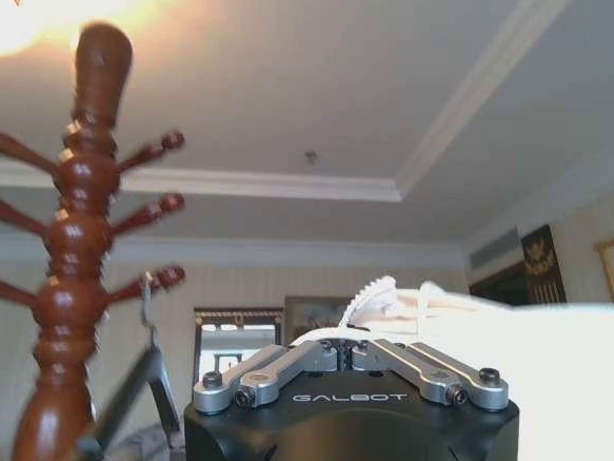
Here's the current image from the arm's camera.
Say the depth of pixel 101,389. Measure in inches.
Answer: about 125.2 in
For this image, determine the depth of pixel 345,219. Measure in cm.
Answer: about 336.1 cm
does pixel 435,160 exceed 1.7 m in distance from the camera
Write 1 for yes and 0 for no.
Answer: 1
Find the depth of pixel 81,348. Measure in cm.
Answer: about 51.3 cm
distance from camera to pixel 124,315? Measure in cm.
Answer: about 339.7 cm
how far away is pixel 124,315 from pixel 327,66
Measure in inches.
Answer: about 102.6 in
